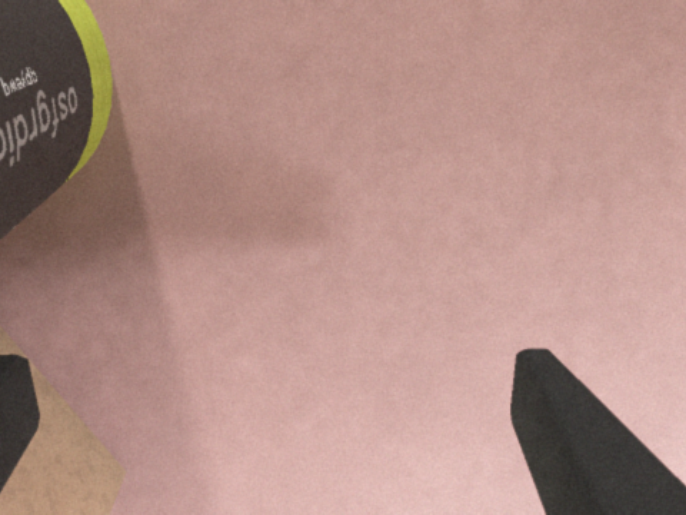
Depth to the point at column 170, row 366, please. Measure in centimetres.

Its depth is about 20.3 centimetres.

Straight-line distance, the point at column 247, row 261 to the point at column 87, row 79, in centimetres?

Roughly 6.1 centimetres.

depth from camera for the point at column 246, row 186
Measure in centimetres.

Around 18.2 centimetres.

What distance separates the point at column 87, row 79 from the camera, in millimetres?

Looks like 154 millimetres.

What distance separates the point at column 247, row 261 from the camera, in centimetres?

The camera is 19.0 centimetres from the point at column 247, row 261.

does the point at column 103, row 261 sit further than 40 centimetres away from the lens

No.

